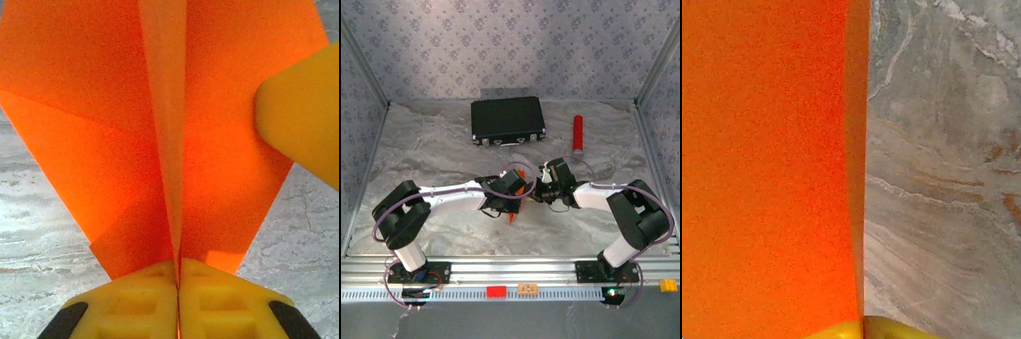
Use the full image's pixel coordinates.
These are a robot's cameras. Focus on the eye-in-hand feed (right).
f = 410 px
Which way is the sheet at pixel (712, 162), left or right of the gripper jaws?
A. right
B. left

B.

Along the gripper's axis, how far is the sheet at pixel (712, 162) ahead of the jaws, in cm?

1.9 cm.

